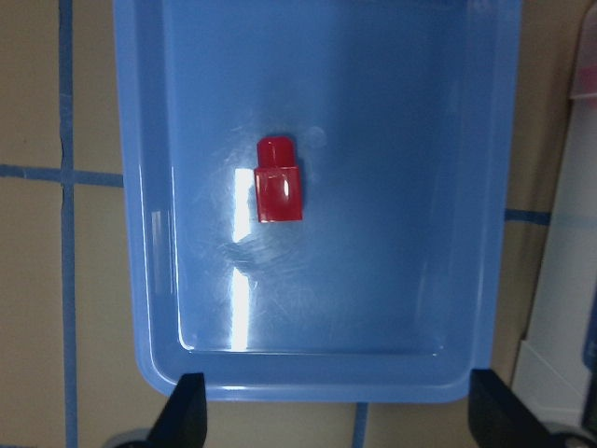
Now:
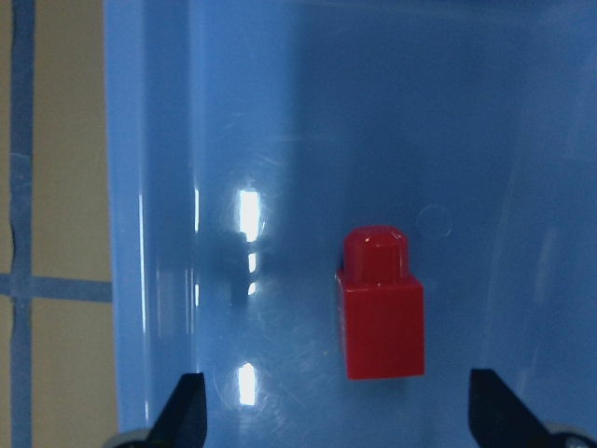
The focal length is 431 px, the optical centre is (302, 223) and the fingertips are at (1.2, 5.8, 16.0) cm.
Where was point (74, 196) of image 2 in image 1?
[97, 121]
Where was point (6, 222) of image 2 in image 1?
[58, 136]
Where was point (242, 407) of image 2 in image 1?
[200, 241]
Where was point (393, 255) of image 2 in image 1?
[283, 151]
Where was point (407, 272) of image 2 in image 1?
[293, 161]
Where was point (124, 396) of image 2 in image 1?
[132, 234]
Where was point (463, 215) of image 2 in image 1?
[331, 134]
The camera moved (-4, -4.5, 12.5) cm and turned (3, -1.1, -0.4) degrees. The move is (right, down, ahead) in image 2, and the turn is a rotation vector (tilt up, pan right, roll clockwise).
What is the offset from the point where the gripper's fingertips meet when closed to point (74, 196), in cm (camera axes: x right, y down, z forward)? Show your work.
Same point in image 1: (97, 121)
Lens distortion: small
Corrected for the turn = (97, 121) rotated by (-3, 1.1, 0.4) degrees = (110, 144)
Shift in y = 144 - 196 = -52 px
Pixels from centre = 144 - 223 = -79 px
Depth = (focal length * move down - pixels from centre * move ahead) / shift = (431 * (-4.5) - (-79) * 12.5) / (-52) = (-1939.5 - (-987.5)) / (-52) = -952 / (-52) = 18.3 cm
Right of the camera = (x - centre x) * depth / focal length = (74 - 302) * 18.3 / 431 = -9.7 cm
Down from the camera = (y - centre y) * depth / focal length = (196 - 223) * 18.3 / 431 = -1.1 cm
From the fingertips = (right, down, depth) - fingertips = (-9.7, -1.1, 18.3) - (1.2, 5.8, 16.0) = (-10.9, -6.9, 2.3) cm
If I closed now, would that point be between the fingertips? no
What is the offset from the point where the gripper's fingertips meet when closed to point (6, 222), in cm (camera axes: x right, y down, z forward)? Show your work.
Same point in image 1: (58, 136)
Lens distortion: small
Corrected for the turn = (58, 136) rotated by (-3, 1.1, 0.4) degrees = (71, 158)
Shift in x = 71 - 6 = 65 px
Pixels from centre = 71 - 302 = -231 px
Depth = (focal length * move right - pixels from centre * move ahead) / shift = (431 * (-4) - (-231) * 12.5) / 65 = (-1724 - (-2887.5)) / 65 = 1163.5 / 65 = 17.9 cm
Right of the camera = (x - centre x) * depth / focal length = (6 - 302) * 17.9 / 431 = -12.3 cm
Down from the camera = (y - centre y) * depth / focal length = (222 - 223) * 17.9 / 431 = 0.0 cm
From the fingertips = (right, down, depth) - fingertips = (-12.3, 0.0, 17.9) - (1.2, 5.8, 16.0) = (-13.5, -5.8, 1.9) cm
If I closed now, would that point be between the fingertips? no
